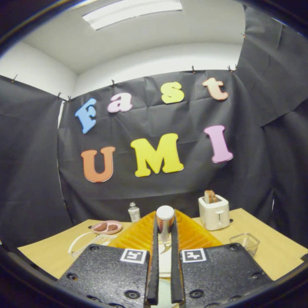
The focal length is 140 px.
From where the picture was taken, the spot at (198, 76) is about 1064 millimetres away.
From where the picture was taken, the spot at (186, 140) is about 964 millimetres away.
From where the picture was taken, the spot at (265, 174) is about 782 millimetres away.
